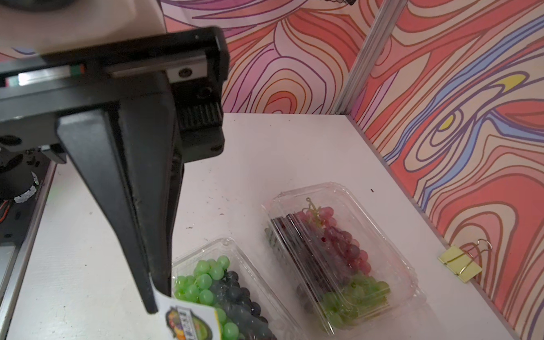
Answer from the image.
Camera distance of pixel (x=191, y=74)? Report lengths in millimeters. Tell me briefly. Seen from the camera, pixel (x=191, y=74) lies at a depth of 133 mm.
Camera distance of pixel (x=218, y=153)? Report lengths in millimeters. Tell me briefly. Seen from the camera, pixel (x=218, y=153) lies at a depth of 170 mm.
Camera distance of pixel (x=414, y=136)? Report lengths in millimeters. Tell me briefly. Seen from the camera, pixel (x=414, y=136) lies at a depth of 700 mm.
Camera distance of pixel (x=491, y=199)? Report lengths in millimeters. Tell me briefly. Seen from the camera, pixel (x=491, y=199) lies at a depth of 560 mm.
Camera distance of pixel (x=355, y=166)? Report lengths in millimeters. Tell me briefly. Seen from the camera, pixel (x=355, y=166) lies at a depth of 694 mm.
